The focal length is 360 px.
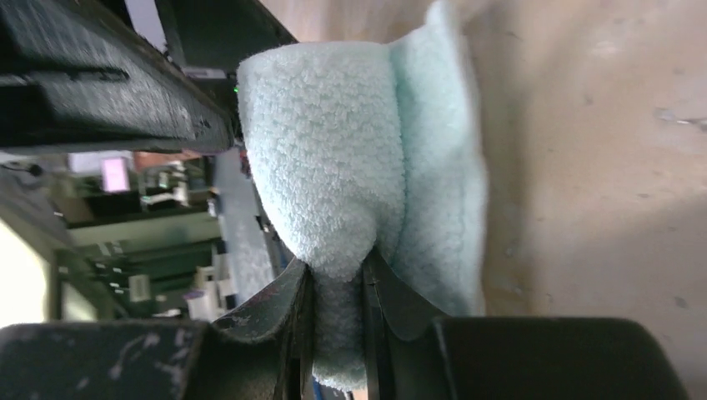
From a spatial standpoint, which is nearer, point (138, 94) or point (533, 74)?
point (533, 74)

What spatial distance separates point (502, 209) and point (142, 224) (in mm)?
4556

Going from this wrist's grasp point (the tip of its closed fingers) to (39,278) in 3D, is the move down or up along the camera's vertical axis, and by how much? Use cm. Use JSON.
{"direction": "down", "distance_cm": 71.6}

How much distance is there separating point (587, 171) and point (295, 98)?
0.077m

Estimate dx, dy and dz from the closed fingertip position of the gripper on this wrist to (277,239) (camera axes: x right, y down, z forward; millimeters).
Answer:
(-70, 15, 199)

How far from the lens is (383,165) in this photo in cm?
11.0

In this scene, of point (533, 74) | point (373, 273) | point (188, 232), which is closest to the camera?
point (533, 74)

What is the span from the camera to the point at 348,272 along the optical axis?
11.0 centimetres

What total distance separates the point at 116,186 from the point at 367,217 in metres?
3.500

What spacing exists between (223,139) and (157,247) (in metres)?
4.643

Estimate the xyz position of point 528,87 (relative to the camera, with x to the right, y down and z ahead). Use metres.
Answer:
(0.043, -0.029, 0.089)

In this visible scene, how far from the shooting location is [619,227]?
74mm

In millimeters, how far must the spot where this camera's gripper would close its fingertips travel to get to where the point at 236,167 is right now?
424

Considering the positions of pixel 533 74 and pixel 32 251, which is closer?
pixel 533 74

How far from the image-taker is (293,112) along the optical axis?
10.5 cm

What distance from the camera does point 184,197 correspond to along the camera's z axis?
2.939 meters

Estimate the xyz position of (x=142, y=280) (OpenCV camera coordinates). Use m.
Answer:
(-2.512, 0.929, 4.257)

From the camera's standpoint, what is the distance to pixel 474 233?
3.91 inches

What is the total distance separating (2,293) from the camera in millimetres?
3066

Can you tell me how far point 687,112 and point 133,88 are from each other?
0.133 m

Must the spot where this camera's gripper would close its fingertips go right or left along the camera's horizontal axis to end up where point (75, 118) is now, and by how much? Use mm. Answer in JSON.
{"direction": "left", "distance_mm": 86}

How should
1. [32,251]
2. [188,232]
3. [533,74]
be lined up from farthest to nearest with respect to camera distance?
1. [188,232]
2. [32,251]
3. [533,74]

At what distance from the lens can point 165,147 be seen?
0.391 feet

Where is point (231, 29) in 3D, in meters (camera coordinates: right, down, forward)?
(-0.058, -0.082, 0.169)

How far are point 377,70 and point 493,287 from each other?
0.075 meters

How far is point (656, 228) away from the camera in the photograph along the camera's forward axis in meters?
0.068
